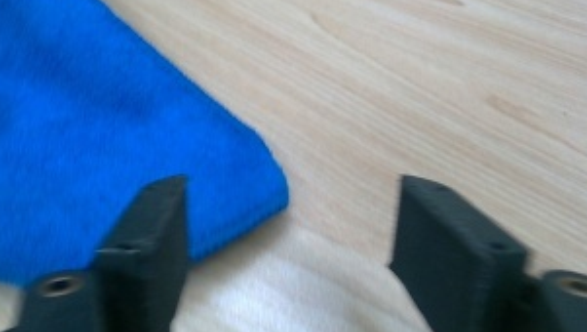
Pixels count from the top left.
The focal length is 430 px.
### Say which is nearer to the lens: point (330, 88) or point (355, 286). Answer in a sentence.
Point (355, 286) is nearer the lens.

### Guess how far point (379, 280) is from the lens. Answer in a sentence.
It's about 5.5 inches away.

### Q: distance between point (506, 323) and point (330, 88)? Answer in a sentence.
My estimate is 5.1 inches.

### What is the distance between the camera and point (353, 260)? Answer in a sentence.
Its depth is about 5.7 inches.

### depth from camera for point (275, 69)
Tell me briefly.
Estimated at 7.6 inches.

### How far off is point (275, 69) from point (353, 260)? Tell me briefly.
Estimated: 3.7 inches.

